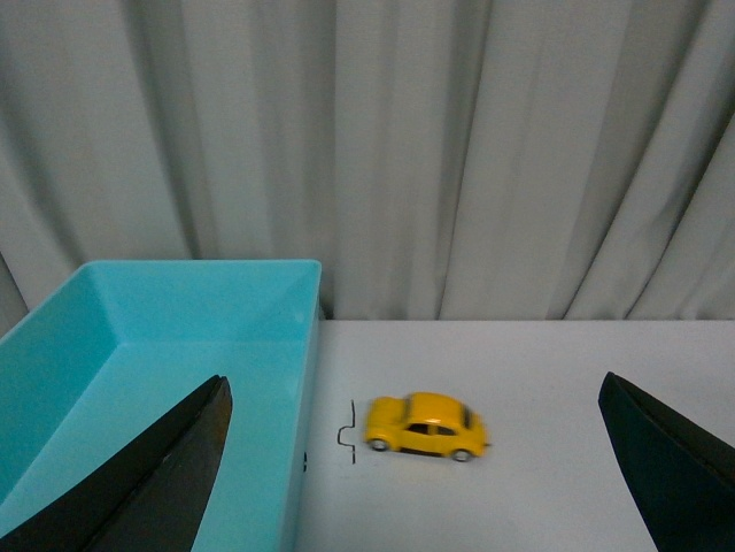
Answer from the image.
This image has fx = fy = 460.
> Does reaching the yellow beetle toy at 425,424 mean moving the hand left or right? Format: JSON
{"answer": "right"}
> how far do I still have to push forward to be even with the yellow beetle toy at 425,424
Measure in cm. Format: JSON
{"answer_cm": 20}
